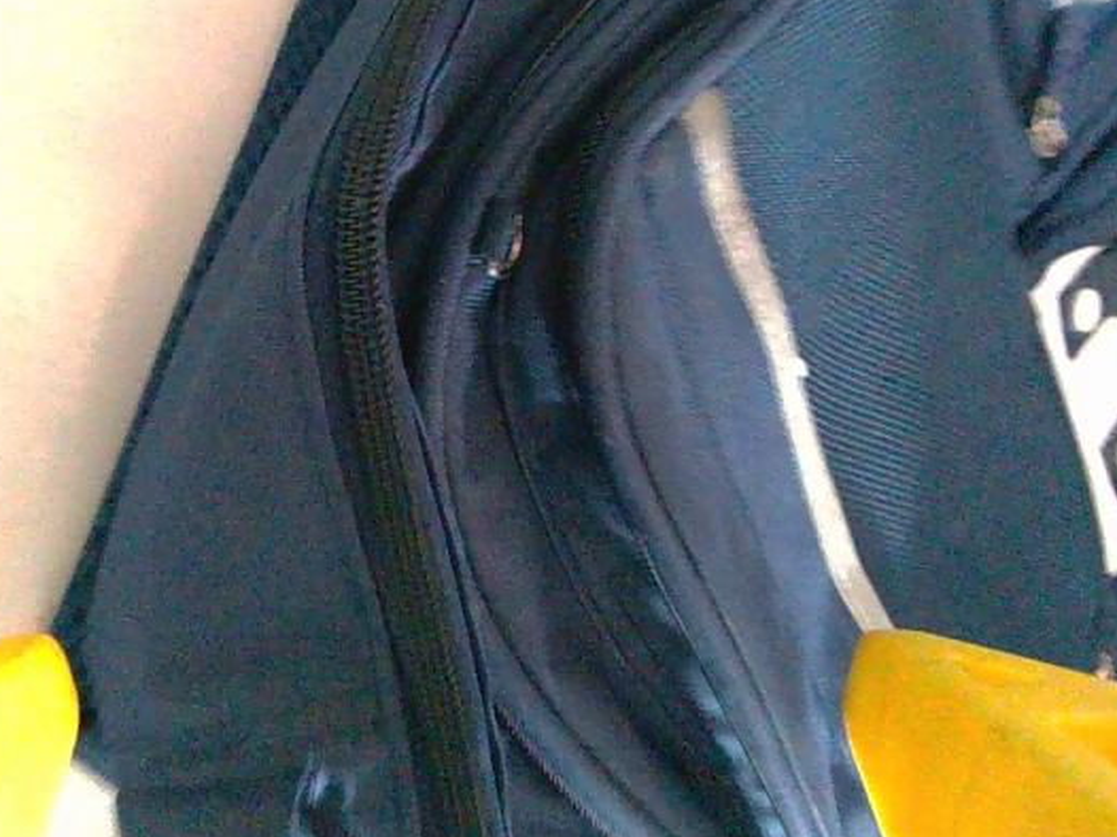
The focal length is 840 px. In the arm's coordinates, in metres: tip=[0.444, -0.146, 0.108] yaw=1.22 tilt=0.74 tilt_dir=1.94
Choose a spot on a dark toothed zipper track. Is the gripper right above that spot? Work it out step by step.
Dark toothed zipper track: pixel (383, 498)
Where the gripper would land: (347, 611)
Error right in the picture ≈ 0.004 m
Error up in the picture ≈ 0.016 m
Picture right, in the arm's axes = (cos(yaw), sin(yaw)) = (cos(1.22), sin(1.22)) = (0.344, 0.939)
Picture up, in the arm's axes = (-sin(yaw), cos(yaw)) = (-0.939, 0.344)
Move = error right * picture right + error up * picture up = 0.004 * (0.344, 0.939) + 0.016 * (-0.939, 0.344) = (-0.014, 0.009) m
New position = tip + move = (0.444, -0.146) + (-0.014, 0.009) = (0.430, -0.137) m
Length of the move = sqrt((-0.014)^2 + 0.009^2) = 0.017 m
Lined up (within 0.02 m)? 0.017 < 0.02, so yes
